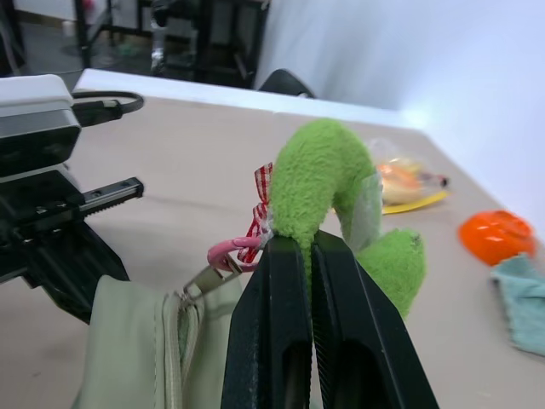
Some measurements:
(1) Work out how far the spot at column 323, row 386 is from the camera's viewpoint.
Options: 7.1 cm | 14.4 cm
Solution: 7.1 cm
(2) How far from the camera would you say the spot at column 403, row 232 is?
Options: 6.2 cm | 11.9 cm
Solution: 11.9 cm
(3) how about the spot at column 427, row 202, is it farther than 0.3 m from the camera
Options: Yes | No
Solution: Yes
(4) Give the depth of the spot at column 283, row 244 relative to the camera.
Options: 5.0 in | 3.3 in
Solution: 3.3 in
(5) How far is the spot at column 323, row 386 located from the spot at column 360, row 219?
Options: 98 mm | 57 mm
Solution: 57 mm
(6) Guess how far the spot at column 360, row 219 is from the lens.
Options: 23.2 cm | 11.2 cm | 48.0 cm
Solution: 11.2 cm
